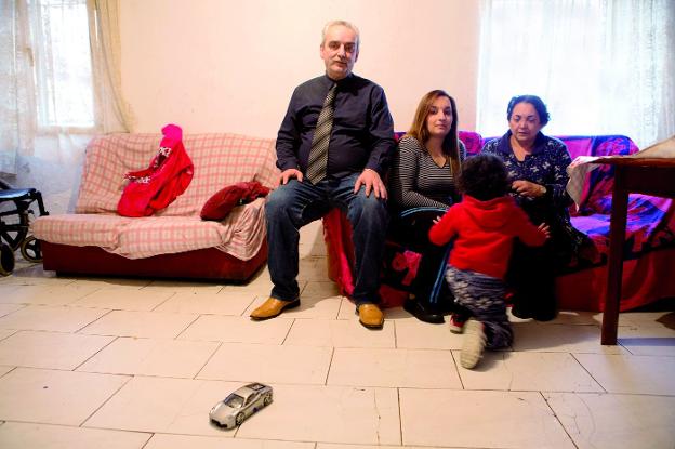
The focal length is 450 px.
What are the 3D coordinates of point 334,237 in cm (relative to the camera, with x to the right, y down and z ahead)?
(-1, 6, 225)

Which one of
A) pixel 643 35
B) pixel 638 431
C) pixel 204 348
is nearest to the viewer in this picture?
pixel 638 431

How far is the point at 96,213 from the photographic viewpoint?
2.83 m

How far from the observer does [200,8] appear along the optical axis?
9.66ft

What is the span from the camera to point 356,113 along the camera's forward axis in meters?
2.16

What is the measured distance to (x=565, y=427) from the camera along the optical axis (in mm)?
1226

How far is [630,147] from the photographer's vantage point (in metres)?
2.46

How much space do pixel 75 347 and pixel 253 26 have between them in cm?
218

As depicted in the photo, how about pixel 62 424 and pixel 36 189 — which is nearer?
pixel 62 424

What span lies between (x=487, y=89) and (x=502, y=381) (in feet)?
6.42

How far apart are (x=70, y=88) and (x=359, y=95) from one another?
2.13 meters

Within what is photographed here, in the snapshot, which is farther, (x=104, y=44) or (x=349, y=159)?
(x=104, y=44)

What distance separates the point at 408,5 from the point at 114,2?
1900 mm

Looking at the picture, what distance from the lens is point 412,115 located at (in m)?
2.91

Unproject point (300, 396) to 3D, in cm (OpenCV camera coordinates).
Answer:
(-11, 53, 139)

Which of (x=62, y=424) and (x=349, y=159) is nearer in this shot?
(x=62, y=424)

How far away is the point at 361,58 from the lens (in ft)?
9.47

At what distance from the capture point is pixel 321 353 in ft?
5.51

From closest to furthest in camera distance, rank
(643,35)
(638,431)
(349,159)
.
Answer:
(638,431), (349,159), (643,35)

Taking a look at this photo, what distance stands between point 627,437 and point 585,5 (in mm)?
2518

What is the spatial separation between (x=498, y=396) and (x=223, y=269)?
1.57 meters

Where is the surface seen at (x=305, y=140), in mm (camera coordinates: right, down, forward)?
(-156, -413, 2213)

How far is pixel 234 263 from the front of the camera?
2.45 metres
